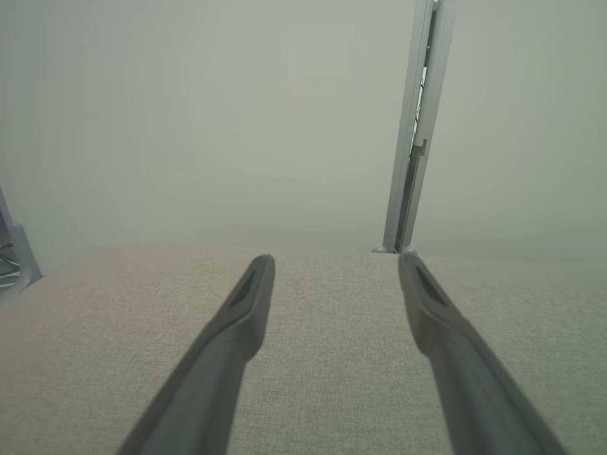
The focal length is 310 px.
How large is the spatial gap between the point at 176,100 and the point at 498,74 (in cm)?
66.5

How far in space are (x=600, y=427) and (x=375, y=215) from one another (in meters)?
0.568

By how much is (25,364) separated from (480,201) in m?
0.784

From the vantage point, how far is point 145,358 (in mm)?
269

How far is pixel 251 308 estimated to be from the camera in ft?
0.269

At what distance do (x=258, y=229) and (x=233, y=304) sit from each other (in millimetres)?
699

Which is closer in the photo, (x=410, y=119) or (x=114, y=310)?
(x=114, y=310)

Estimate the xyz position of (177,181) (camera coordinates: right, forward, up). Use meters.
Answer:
(-0.288, 0.762, 0.107)

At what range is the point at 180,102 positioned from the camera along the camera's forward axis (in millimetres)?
693

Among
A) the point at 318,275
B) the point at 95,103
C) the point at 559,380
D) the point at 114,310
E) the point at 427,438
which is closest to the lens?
the point at 427,438

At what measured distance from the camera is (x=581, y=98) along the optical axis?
1.872 feet

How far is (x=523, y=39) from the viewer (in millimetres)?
556

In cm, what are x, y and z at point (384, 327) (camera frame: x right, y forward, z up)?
(8.0, 29.3, -9.8)

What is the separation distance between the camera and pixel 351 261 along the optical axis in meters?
0.436

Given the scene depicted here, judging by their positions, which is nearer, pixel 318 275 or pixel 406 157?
pixel 318 275

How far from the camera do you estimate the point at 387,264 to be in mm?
427

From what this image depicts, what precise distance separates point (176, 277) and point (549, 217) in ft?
2.592

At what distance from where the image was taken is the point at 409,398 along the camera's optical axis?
0.220m

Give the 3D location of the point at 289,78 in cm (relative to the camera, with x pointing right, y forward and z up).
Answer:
(-2.5, 64.6, 30.2)

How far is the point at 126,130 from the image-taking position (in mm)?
733

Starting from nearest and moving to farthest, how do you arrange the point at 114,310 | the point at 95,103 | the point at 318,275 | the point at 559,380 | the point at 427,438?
the point at 427,438 → the point at 559,380 → the point at 114,310 → the point at 318,275 → the point at 95,103

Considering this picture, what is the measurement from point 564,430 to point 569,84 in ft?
2.230

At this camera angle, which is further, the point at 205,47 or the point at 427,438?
the point at 205,47
